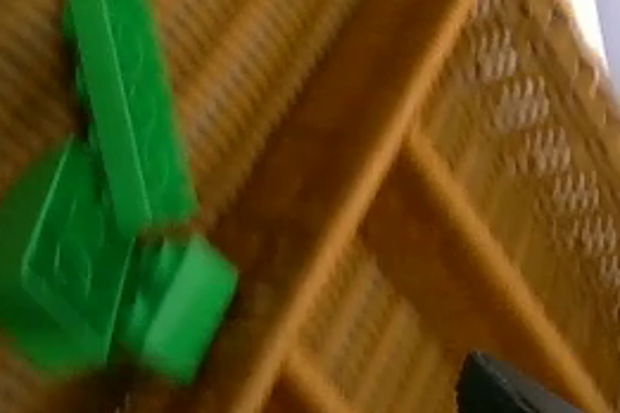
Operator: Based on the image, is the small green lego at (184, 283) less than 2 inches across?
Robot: Yes.
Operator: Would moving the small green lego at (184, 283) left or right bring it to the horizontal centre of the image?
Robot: Right.
